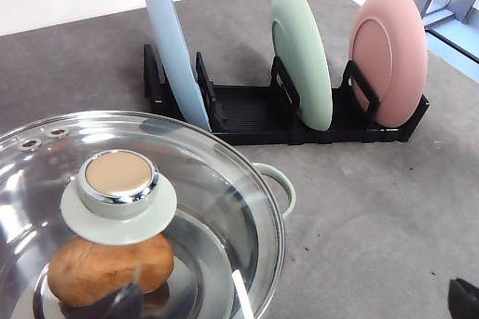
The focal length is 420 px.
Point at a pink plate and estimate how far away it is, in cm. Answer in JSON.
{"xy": [390, 57], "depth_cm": 57.4}
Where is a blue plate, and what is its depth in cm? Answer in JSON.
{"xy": [172, 47], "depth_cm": 42.9}
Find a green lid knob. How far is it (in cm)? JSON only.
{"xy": [119, 184], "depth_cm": 26.2}
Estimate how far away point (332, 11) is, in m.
0.97
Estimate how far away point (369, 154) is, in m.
0.66
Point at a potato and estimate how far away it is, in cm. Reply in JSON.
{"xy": [110, 269], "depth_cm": 32.7}
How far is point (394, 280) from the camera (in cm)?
50.8
